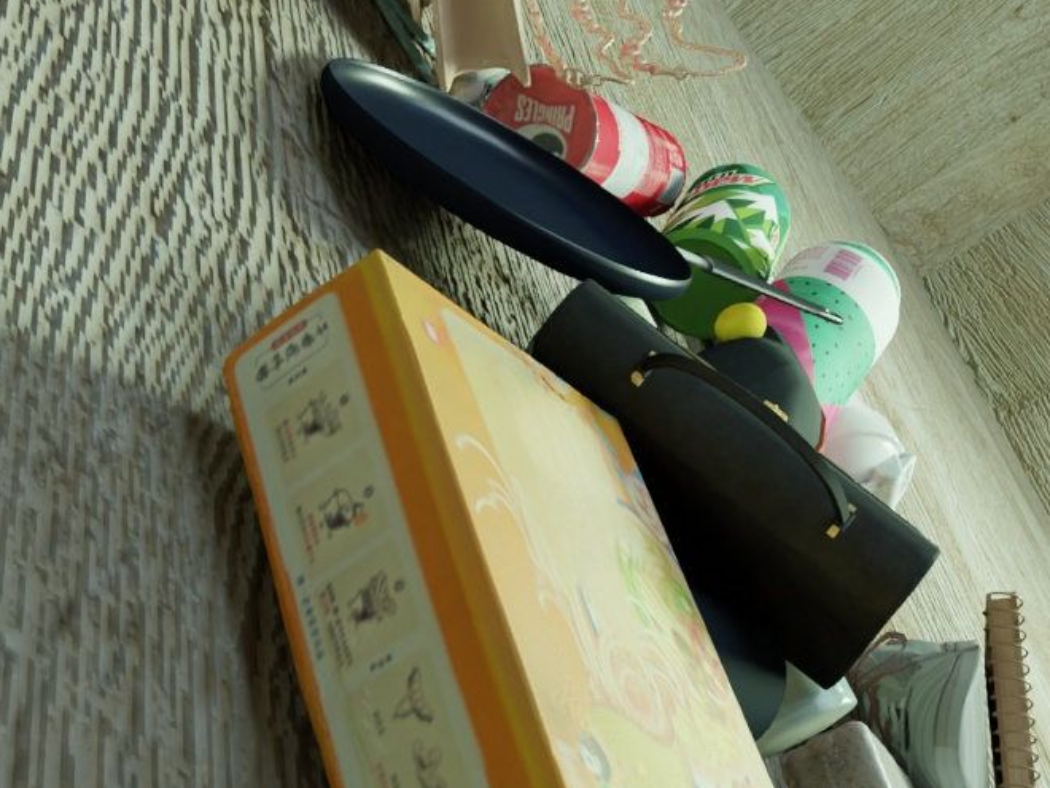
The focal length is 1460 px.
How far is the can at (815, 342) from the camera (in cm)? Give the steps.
Edges: (791, 257), (861, 384)
Physical span parallel to the image plane ≈ 9.5 cm
Span in the image = sqrt((861 - 791)^2 + (384 - 257)^2) = 145 px
Distance = focal length * physical span / span in the image = 1460 * 9.5 / 145 = 95.7 cm
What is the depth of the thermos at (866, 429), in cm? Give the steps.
Edges: (721, 316), (907, 487)
Physical span parallel to the image plane ≈ 18.4 cm
Span in the image = sqrt((907 - 721)^2 + (487 - 316)^2) = 253 px
Distance = focal length * physical span / span in the image = 1460 * 18.4 / 253 = 106.2 cm
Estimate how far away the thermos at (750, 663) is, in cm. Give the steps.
Edges: (592, 283), (791, 746)
Physical span parallel to the image plane ≈ 24.0 cm
Span in the image = sqrt((791 - 592)^2 + (746 - 283)^2) = 504 px
Distance = focal length * physical span / span in the image = 1460 * 24.0 / 504 = 69.5 cm
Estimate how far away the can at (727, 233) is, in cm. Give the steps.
Edges: (764, 171), (669, 327)
Physical span parallel to the image plane ≈ 13.1 cm
Span in the image = sqrt((764 - 669)^2 + (327 - 171)^2) = 183 px
Distance = focal length * physical span / span in the image = 1460 * 13.1 / 183 = 104.5 cm
